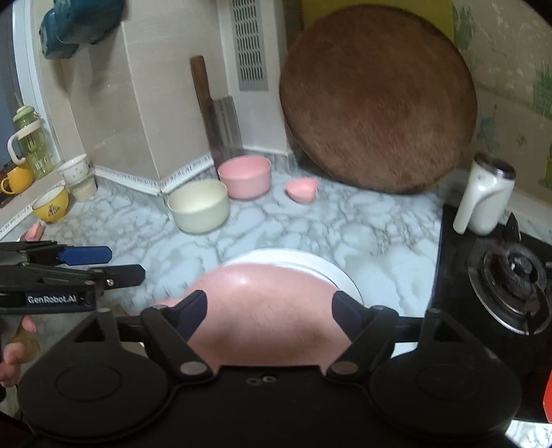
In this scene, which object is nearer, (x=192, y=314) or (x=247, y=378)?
(x=247, y=378)

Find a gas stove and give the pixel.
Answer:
[511,276]

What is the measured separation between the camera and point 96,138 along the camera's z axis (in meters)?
0.56

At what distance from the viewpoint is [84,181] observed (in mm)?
621

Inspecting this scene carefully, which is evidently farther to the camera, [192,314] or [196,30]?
[196,30]

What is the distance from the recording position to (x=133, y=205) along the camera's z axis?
570mm

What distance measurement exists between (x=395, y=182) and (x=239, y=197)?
0.32m

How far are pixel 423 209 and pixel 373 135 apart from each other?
180 mm

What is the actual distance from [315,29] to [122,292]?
0.55 meters

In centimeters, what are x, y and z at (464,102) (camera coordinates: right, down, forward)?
(32.8, -22.3, 29.7)

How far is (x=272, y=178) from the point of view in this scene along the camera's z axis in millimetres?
590

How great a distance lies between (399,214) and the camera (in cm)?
44.9

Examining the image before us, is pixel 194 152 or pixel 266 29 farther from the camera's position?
pixel 194 152

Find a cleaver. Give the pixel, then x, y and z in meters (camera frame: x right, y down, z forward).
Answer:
(221, 121), at (-0.110, -0.255, 0.533)

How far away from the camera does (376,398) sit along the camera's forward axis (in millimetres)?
44

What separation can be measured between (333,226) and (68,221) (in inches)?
27.15

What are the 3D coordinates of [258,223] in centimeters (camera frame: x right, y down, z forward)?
(-2.0, -2.0, 46.4)

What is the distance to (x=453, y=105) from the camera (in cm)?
31.4

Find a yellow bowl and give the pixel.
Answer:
(52,205)

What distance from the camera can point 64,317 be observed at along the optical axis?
1.039ft
